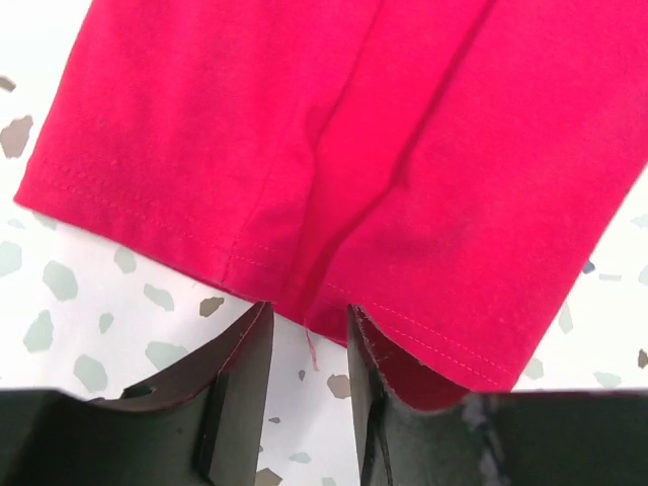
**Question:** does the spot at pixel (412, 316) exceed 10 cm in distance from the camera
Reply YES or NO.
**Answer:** YES

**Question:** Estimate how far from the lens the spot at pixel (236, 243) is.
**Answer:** It's about 15.7 cm away.

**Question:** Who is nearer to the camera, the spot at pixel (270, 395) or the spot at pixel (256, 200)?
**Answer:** That would be the spot at pixel (256, 200).

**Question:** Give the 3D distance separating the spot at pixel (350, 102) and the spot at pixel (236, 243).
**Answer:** Estimated: 7.4 cm.

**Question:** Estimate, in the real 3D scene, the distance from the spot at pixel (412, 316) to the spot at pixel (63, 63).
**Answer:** Roughly 18.3 cm in a straight line.

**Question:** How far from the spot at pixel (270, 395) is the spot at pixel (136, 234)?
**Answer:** 9.4 cm

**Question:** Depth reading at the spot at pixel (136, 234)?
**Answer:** About 16.7 cm.

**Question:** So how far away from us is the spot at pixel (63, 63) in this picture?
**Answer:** 16.2 cm.

